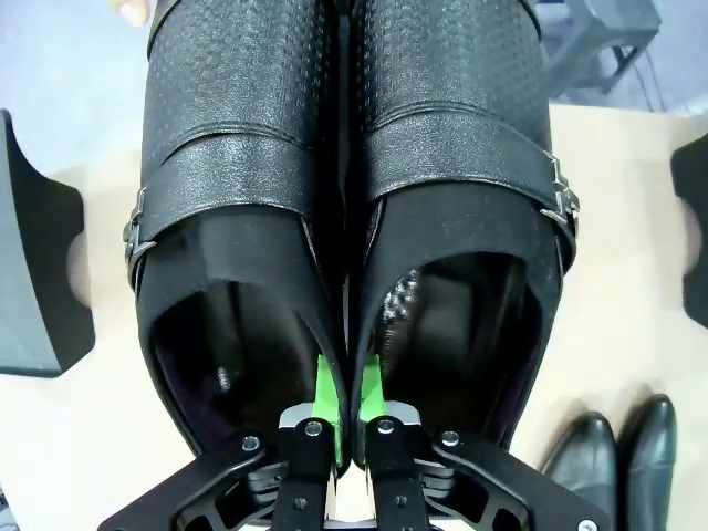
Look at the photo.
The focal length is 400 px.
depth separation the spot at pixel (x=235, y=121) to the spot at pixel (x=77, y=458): 25.3 cm
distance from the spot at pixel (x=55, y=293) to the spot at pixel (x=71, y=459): 22.2 cm
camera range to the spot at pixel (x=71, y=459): 35.6 cm
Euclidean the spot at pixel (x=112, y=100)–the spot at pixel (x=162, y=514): 145.4 cm
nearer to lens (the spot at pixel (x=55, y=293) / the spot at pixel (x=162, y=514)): the spot at pixel (x=162, y=514)
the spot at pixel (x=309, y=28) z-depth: 11.0 cm
